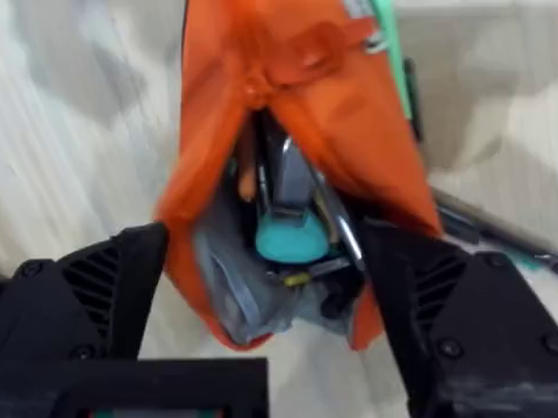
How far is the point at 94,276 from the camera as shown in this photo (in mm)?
141

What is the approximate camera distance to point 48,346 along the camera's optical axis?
0.11m

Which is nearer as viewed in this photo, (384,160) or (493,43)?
(384,160)

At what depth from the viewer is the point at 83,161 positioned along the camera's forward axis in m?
0.29

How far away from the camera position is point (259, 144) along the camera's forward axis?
21.7 cm

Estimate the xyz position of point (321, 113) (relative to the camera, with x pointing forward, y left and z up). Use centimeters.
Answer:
(18.5, -1.8, 4.2)

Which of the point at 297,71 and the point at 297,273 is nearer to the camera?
the point at 297,71

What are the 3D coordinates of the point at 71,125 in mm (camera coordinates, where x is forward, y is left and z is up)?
(281, 141, 56)

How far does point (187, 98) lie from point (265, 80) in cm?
5.4

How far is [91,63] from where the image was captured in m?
0.26

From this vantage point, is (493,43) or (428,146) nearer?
(493,43)

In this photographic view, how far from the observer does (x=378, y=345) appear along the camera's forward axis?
295 millimetres

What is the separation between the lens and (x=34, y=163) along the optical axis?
300 mm

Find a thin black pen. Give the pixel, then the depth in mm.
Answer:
(529, 251), 239 mm

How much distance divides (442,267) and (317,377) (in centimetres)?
20.7

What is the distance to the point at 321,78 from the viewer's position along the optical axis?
18.5 cm

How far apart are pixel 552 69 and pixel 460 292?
5.79 inches

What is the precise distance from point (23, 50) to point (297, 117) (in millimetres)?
202
